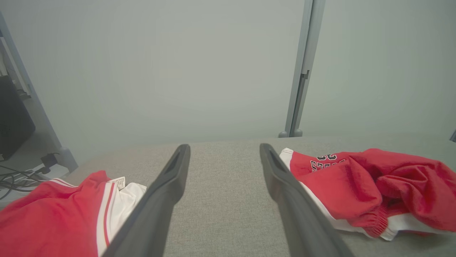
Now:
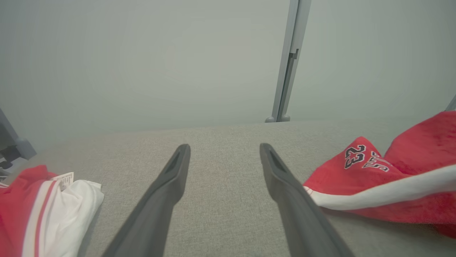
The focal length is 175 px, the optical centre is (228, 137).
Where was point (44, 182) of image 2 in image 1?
[106, 183]
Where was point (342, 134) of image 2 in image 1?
[348, 149]
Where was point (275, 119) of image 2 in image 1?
[288, 133]
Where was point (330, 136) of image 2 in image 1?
[337, 151]
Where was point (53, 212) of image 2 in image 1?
[115, 206]
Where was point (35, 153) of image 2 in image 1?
[75, 162]
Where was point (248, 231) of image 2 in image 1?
[264, 227]
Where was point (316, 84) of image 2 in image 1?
[327, 101]
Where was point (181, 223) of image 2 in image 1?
[211, 218]
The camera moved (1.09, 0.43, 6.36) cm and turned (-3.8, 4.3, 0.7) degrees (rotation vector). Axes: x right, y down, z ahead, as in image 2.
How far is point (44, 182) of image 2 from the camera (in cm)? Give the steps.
Same point in image 1: (106, 183)
Lens distortion: too large to triangulate
Depth by eye ~ 21.1 cm
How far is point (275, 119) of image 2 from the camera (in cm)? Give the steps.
Same point in image 1: (288, 133)
Lens distortion: small
Corrected for the turn = (288, 133) rotated by (3.8, -4.3, -0.7) degrees = (274, 121)
Parallax in y = 121 - 119 = 2 px, too small to triangulate
Depth by eye ~ 76.6 cm
